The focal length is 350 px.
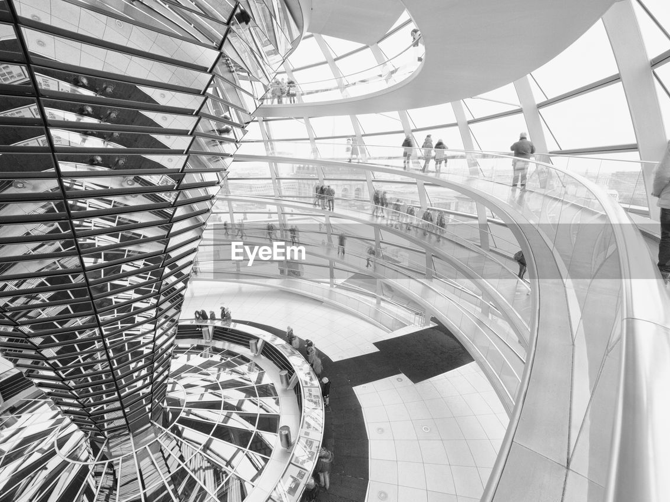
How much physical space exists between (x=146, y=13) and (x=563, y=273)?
5767 millimetres

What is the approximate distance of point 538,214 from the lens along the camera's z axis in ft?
25.4

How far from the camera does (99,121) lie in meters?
4.14

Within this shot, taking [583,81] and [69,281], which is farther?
[583,81]

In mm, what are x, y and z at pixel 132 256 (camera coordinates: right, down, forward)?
(-3544, 93, 5964)

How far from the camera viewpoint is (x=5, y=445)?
32.6 feet

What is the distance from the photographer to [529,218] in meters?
7.79

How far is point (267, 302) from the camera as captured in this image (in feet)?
68.7

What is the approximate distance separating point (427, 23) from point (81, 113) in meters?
5.99

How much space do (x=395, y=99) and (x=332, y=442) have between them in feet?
38.2

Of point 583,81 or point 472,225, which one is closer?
point 583,81

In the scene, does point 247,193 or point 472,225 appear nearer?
point 472,225

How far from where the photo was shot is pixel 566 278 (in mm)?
4361

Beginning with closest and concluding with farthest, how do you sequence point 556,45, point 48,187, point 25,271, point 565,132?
point 48,187, point 25,271, point 556,45, point 565,132

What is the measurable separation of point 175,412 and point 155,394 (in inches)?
68.0

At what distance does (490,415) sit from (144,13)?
1360 cm

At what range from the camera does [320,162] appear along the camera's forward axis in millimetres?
16221

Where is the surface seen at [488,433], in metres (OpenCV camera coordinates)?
(4.83, 5.78, 11.07)

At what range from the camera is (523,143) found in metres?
9.88

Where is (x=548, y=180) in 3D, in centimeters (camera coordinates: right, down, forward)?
(454, -150, 748)

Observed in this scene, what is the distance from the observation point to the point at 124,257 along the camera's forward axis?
590 centimetres

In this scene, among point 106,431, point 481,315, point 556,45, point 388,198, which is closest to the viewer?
point 556,45

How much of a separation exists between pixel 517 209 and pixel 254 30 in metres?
7.15
